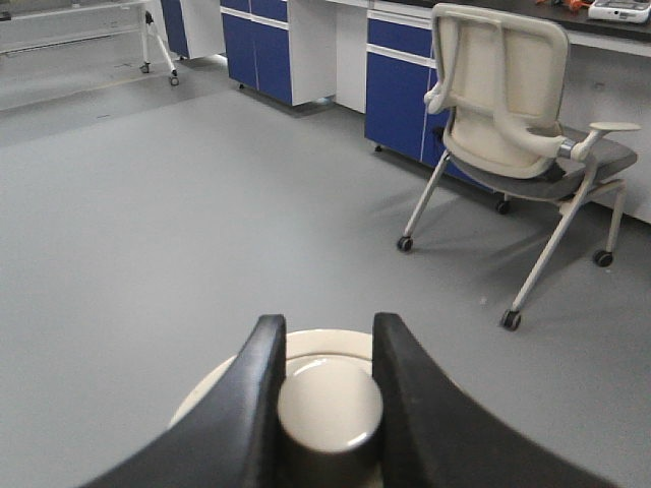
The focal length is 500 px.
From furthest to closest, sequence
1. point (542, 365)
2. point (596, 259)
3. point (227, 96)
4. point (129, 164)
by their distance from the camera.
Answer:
point (227, 96)
point (129, 164)
point (596, 259)
point (542, 365)

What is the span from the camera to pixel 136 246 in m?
1.923

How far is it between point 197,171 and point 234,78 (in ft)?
4.173

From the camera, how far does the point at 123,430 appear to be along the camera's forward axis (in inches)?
48.53

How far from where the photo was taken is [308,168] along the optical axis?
2493 mm

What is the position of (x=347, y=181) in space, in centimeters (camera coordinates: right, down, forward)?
(10.3, -21.5, 235.5)

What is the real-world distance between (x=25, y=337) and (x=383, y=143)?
66.95 inches

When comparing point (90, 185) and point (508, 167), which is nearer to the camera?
point (508, 167)

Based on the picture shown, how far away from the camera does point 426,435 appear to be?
0.235ft

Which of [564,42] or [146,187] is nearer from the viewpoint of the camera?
[564,42]

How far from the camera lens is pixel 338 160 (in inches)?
101.14

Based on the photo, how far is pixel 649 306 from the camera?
157.6cm

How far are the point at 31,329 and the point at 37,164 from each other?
4.453 feet

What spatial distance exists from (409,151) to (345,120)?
80.3 cm

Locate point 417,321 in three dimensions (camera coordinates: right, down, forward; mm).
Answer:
(281, 289, 1534)

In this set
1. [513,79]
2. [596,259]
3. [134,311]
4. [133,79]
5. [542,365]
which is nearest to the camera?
[513,79]

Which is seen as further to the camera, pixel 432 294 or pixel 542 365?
pixel 432 294

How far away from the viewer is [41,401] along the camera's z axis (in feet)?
4.308

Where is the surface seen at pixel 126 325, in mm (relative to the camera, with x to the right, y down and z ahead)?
(-607, 302, 1546)

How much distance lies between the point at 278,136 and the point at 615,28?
1774mm

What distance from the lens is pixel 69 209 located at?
217.2cm

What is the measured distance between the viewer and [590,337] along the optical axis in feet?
4.825

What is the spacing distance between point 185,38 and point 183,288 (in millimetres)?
2845
